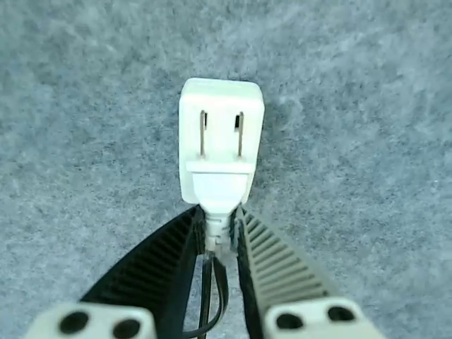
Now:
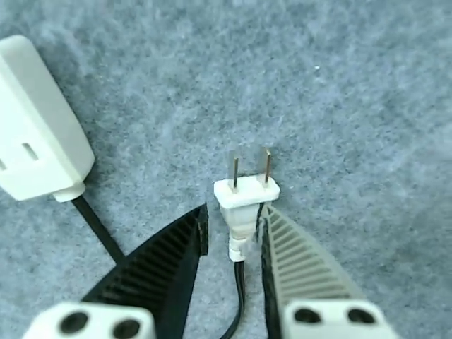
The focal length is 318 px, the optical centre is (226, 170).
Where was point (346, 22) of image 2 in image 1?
out of view
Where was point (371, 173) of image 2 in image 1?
[426, 255]
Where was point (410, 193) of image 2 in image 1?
[438, 273]
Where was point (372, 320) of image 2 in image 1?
on the gripper
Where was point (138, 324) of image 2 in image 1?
on the gripper
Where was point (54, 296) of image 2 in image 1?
hidden
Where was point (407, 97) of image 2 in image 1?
out of view
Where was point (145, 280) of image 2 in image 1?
on the gripper
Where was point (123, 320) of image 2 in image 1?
on the gripper
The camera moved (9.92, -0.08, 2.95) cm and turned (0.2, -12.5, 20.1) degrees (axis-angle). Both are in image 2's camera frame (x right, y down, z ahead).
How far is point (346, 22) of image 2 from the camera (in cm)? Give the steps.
Same point in image 1: out of view, so can't triangulate
Depth ≈ 8.7 cm
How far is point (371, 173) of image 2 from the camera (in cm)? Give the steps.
Same point in image 1: (426, 255)
Lens distortion: small
With the camera's turn undone = (426, 255) rotated by (-0.2, 12.5, -20.1) degrees = (562, 171)
Shift in x = 562 - 371 = 191 px
Pixels from centre = 562 - 226 = 336 px
Depth = (focal length * move right - pixels from centre * move ahead) / shift = (318 * 9.92 - 336 * 2.95) / 191 = (3154.56 - 991.2) / 191 = 2163.36 / 191 = 11.3 cm
